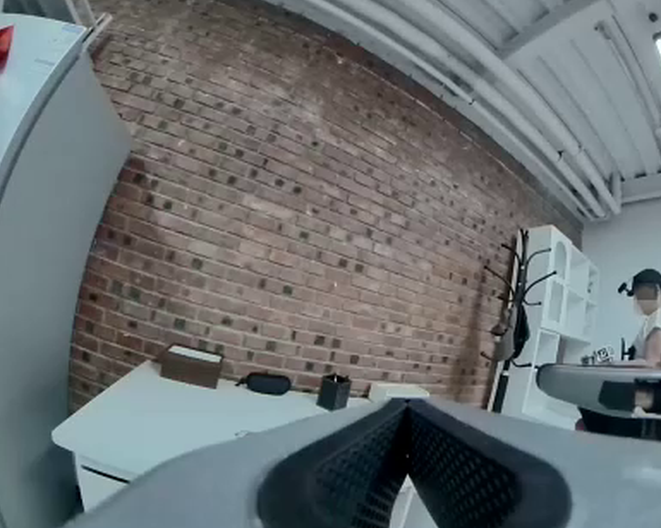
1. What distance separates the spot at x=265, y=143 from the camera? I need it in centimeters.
Maybe 109.7 centimeters.
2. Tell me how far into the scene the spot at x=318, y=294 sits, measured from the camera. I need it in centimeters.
Its depth is about 112.8 centimeters.
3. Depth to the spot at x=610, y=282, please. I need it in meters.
The spot at x=610, y=282 sits about 1.490 meters away.
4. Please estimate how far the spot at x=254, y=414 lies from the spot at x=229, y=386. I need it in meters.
Roughly 0.212 meters.
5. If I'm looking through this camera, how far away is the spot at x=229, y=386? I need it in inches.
36.7 inches or so.
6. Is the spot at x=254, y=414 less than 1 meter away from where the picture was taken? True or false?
true
